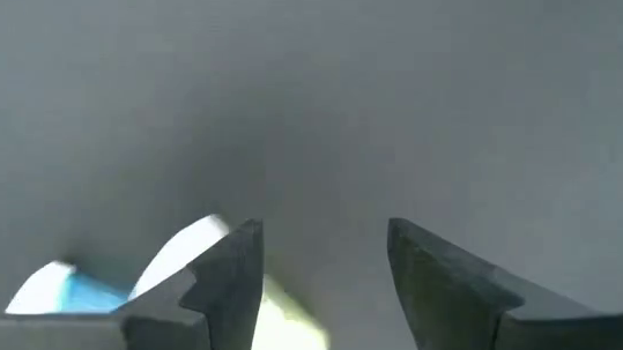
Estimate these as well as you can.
how far do my fingers have to go to hit the teal bottle seen at <71, 289>, each way
I need it in m. Reply in plain English.
0.083 m to the left, 0.025 m down and 0.008 m forward, gripper frame.
